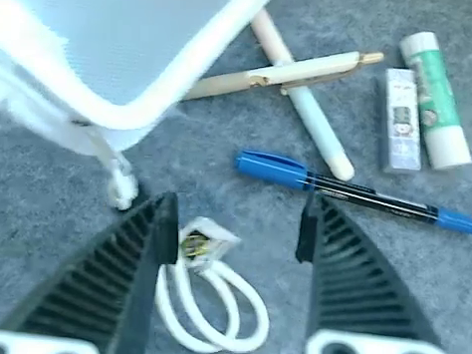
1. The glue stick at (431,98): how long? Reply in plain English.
The actual length of the glue stick at (431,98) is close to 0.082m.
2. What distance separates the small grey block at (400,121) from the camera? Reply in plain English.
In camera coordinates, the small grey block at (400,121) has a depth of 0.255m.
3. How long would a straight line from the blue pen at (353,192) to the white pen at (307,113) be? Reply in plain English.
Going straight from the blue pen at (353,192) to the white pen at (307,113) covers 0.052m.
